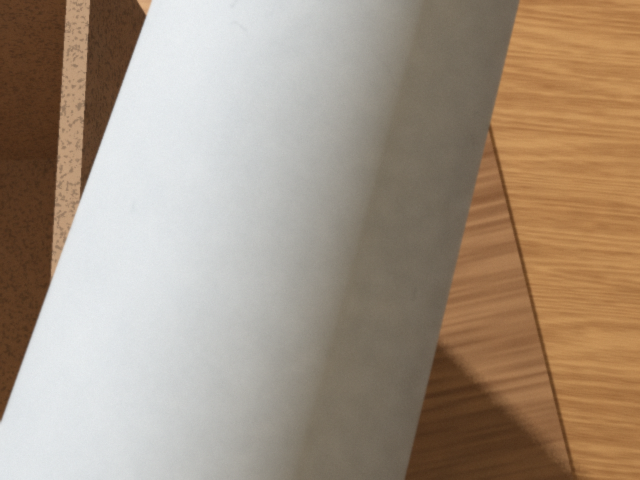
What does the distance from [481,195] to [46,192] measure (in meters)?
0.221

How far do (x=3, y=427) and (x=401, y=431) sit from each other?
0.225ft

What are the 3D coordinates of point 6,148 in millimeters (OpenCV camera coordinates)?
(-158, -46, 668)

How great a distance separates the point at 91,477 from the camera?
205 millimetres

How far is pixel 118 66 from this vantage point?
492 mm

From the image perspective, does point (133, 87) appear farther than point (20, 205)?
No

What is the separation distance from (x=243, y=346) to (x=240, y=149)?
35mm

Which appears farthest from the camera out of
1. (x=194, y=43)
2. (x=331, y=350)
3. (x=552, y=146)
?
(x=552, y=146)

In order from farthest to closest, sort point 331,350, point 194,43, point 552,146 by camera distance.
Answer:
point 552,146, point 194,43, point 331,350

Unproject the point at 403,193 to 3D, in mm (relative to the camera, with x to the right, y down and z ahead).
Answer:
(15, -8, 232)

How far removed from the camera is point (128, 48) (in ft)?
1.660

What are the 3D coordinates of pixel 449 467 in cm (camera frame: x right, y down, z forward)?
(6.0, 10.6, 61.9)

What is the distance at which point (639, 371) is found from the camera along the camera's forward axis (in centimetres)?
62.1

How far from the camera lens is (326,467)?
0.699 feet

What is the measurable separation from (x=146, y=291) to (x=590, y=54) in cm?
48.7

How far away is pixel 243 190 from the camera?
22.1 centimetres

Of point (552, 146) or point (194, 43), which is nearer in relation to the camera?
point (194, 43)

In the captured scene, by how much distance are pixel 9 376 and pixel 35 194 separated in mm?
94

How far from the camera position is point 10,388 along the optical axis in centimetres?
65.5

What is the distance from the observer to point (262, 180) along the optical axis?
0.727 feet

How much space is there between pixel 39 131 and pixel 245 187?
442 millimetres

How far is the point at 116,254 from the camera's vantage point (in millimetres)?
224

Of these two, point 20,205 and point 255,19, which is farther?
point 20,205
